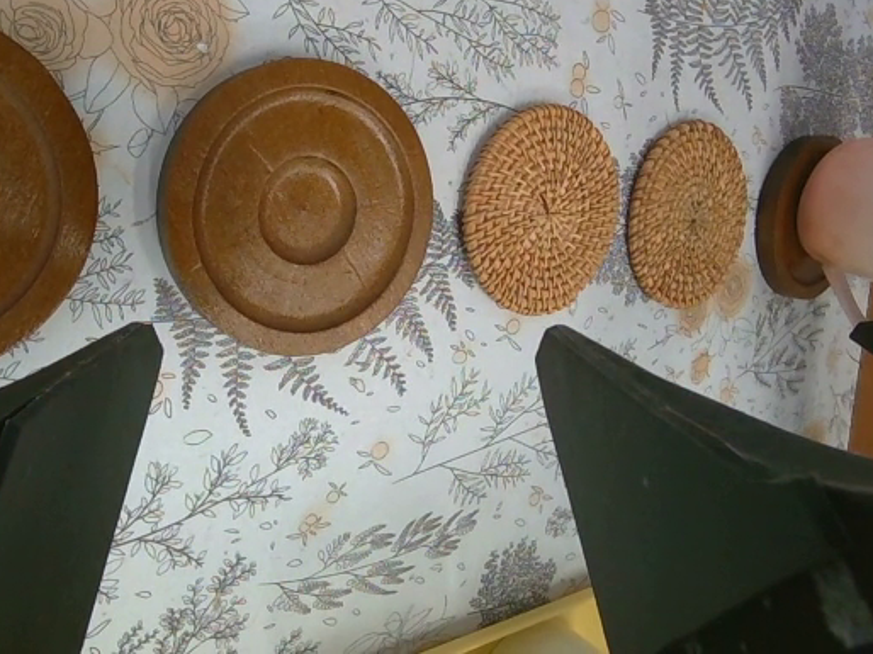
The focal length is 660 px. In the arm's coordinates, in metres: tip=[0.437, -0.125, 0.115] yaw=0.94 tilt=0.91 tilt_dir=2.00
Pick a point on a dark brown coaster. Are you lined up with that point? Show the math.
Dark brown coaster: at (790, 270)
Where the gripper would land if it went straight down: (208, 284)
Offset right in the picture ≈ 0.384 m
Offset up in the picture ≈ -0.022 m, after correcting for the viewing angle (in raw pixels, the point is above the landing spot)
Picture right, in the arm's axes = (cos(yaw), sin(yaw)) = (cos(0.94), sin(0.94)) = (0.590, 0.808)
Picture up, in the arm's axes = (-sin(yaw), cos(yaw)) = (-0.808, 0.590)
Move = offset right × picture right + offset up × picture up = 0.384 × (0.590, 0.808) + (-0.022) × (-0.808, 0.590) = (0.244, 0.297) m
New position = tip + move = (0.437, -0.125) + (0.244, 0.297) = (0.681, 0.172) m
Length of the move = √(0.244² + 0.297²) = 0.384 m
Lined up (within 0.02 m)? 0.384 ≥ 0.02, so no
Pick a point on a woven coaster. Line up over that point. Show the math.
Woven coaster: at (540, 204)
Where the gripper would land if it went straight down: (208, 284)
Offset right in the picture ≈ 0.161 m
Offset up in the picture ≈ 0.024 m
Picture right, in the arm's axes = (cos(yaw), sin(yaw)) = (cos(0.94), sin(0.94)) = (0.590, 0.808)
Picture up, in the arm's axes = (-sin(yaw), cos(yaw)) = (-0.808, 0.590)
Move = offset right × picture right + offset up × picture up = 0.161 × (0.590, 0.808) + 0.024 × (-0.808, 0.590) = (0.076, 0.144) m
New position = tip + move = (0.437, -0.125) + (0.076, 0.144) = (0.513, 0.019) m
Length of the move = √(0.076² + 0.144²) = 0.163 m
Already lined up (within 0.02 m)? 0.163 ≥ 0.02, so no
